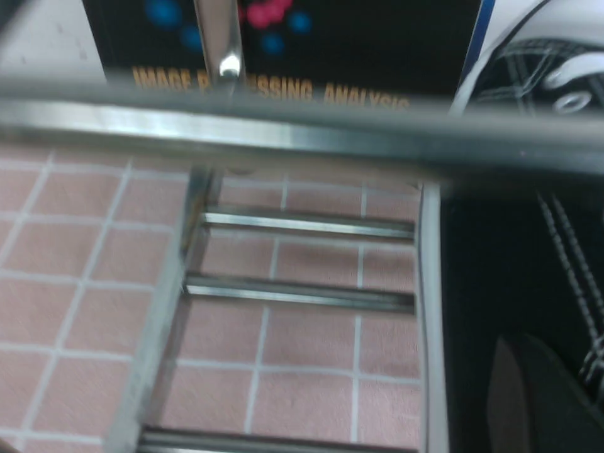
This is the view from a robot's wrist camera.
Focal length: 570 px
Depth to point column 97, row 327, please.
287mm

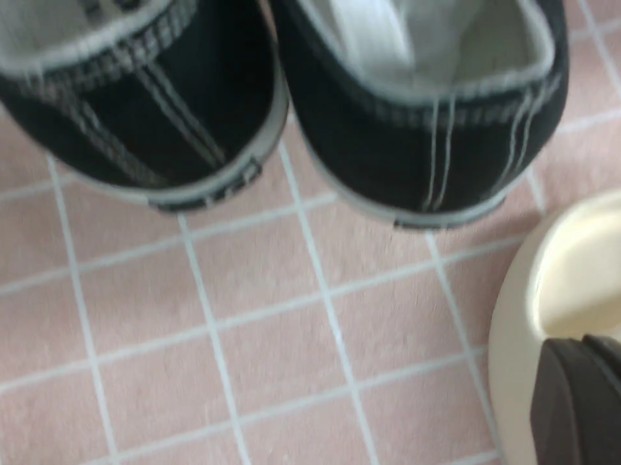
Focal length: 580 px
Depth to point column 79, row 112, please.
105mm

